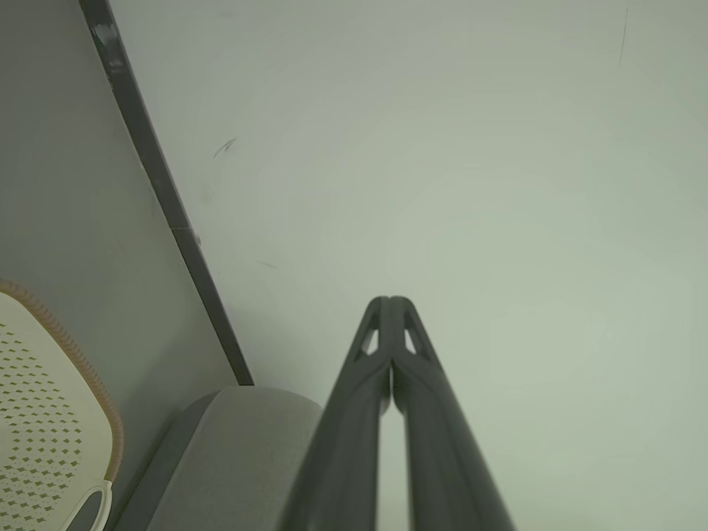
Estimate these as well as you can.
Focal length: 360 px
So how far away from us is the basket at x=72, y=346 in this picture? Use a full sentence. Seen from the camera, the basket at x=72, y=346 lies at a depth of 42.2 cm.
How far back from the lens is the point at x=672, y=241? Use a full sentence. From the lens, the point at x=672, y=241 is about 72.4 cm away.
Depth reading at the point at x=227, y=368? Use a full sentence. From where the picture was taken, the point at x=227, y=368 is about 108.5 cm away.
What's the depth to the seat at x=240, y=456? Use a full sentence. The seat at x=240, y=456 lies at roughly 67.7 cm from the camera.
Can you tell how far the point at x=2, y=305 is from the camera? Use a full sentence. The range from the camera to the point at x=2, y=305 is 38.7 cm.
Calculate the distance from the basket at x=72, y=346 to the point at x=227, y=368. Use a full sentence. The distance of the basket at x=72, y=346 from the point at x=227, y=368 is about 69.8 cm.
